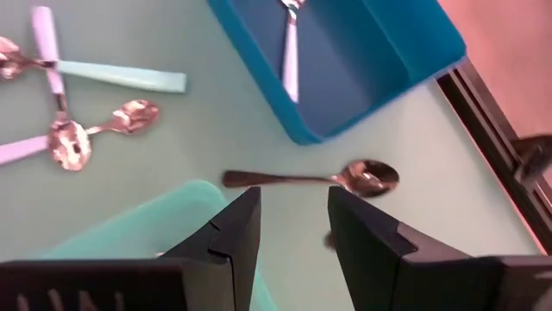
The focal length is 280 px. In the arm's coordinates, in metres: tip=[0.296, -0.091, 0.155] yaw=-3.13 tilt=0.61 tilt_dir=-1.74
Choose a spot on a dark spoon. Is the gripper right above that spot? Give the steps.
Dark spoon: at (315, 178)
Spot straight below the gripper: (264, 214)
Gap right in the image ≈ 0.049 m
Gap up in the image ≈ 0.036 m
Image right, in the arm's axes = (cos(yaw), sin(yaw)) = (cos(-3.13), sin(-3.13)) = (-1.000, -0.012)
Image up, in the arm's axes = (-sin(yaw), cos(yaw)) = (0.012, -1.000)
Move = gap right * image right + gap up * image up = 0.049 * (-1.000, -0.012) + 0.036 * (0.012, -1.000) = (-0.049, -0.037) m
Target = tip + move = (0.296, -0.091) + (-0.049, -0.037) = (0.247, -0.128) m
Distance to move = sqrt((-0.049)^2 + (-0.037)^2) = 0.061 m
Lined up (within 0.02 m)? 0.061 >= 0.02, so no
